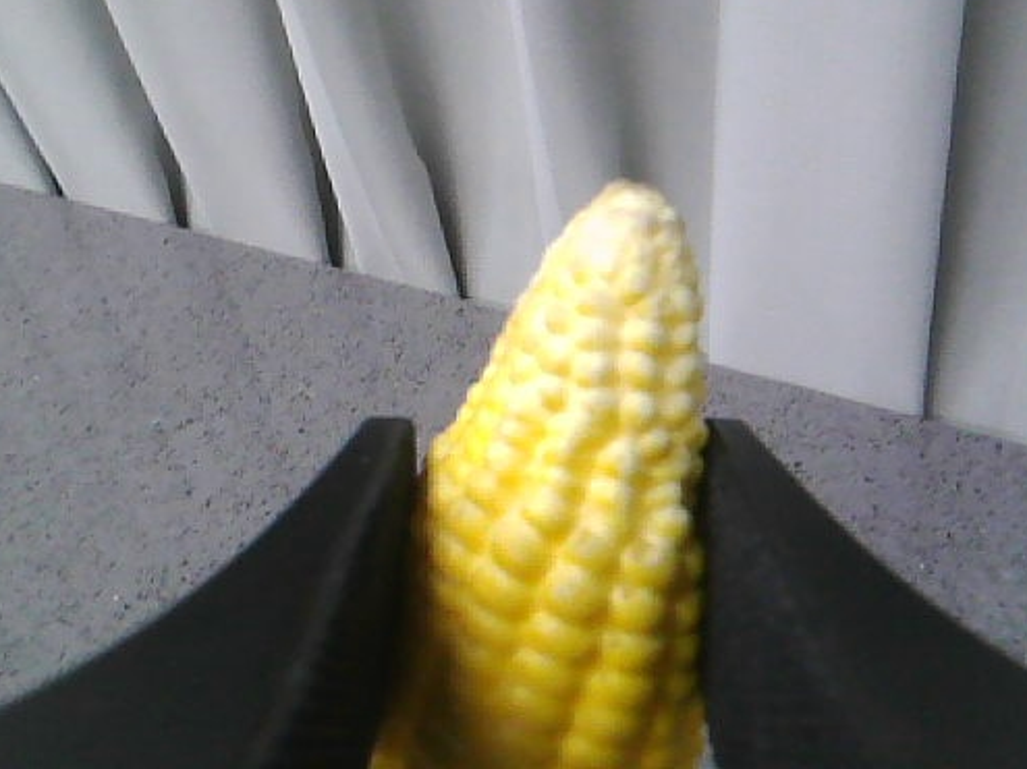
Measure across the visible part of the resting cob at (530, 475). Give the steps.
Real size ≈ 2.8 cm
Edges: (426, 475), (698, 477)
Apparent size = √((698 - 426)² + (477 - 475)²) = 272 px
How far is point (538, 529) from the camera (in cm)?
9.4
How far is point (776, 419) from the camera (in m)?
0.469
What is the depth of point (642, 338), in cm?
10.0
